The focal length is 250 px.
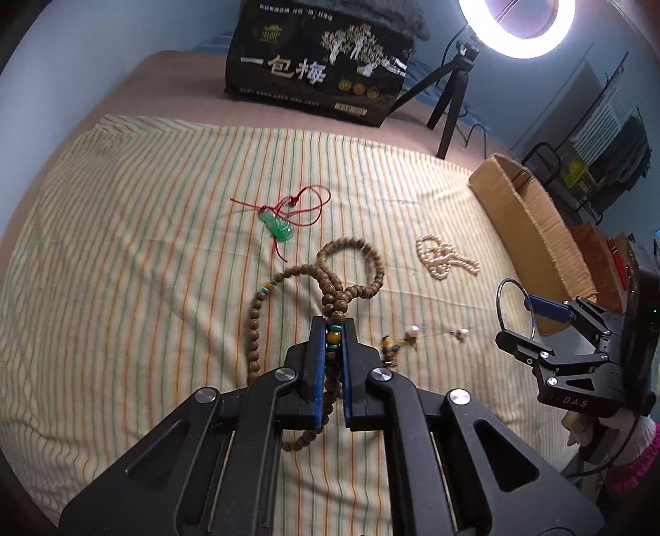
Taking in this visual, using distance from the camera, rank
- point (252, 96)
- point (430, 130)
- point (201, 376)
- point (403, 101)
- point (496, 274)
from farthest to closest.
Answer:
point (430, 130)
point (403, 101)
point (252, 96)
point (496, 274)
point (201, 376)

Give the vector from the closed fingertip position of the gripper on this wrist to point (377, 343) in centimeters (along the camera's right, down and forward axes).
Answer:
(3.3, 2.4, 4.1)

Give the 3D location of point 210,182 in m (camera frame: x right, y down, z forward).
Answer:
(-0.102, -0.067, 0.192)

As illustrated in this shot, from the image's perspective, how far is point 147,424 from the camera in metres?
0.097

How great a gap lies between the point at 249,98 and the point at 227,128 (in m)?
0.095

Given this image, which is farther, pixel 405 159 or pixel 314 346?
pixel 405 159

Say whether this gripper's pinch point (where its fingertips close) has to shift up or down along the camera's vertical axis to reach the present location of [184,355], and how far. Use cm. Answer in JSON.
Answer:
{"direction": "down", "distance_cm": 2.2}

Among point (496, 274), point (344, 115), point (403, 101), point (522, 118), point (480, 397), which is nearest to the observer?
point (480, 397)

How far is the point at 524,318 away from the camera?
23.6 centimetres

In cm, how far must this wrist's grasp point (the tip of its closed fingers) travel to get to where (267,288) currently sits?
5.7

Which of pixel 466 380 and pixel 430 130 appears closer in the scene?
pixel 466 380

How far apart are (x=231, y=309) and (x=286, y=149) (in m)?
0.174

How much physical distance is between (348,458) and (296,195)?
0.685 ft

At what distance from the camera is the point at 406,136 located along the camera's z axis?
35.9 centimetres

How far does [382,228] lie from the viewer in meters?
0.228

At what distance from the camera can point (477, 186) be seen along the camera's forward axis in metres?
0.317

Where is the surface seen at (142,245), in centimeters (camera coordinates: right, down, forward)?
(-13.6, -1.1, 14.7)

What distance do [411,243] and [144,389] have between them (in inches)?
9.57

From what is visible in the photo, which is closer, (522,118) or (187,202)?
(187,202)

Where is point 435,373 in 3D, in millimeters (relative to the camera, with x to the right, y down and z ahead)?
(81, 88, 172)

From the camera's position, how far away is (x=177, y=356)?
125 mm

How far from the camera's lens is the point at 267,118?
0.881 feet

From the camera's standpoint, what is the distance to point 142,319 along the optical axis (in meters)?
0.127

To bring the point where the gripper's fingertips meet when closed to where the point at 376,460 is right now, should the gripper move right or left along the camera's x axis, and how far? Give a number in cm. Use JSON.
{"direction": "right", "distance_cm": 3.1}

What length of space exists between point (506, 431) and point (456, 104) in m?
0.414

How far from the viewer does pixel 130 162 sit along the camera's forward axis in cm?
17.2

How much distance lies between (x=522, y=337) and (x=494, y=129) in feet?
7.103
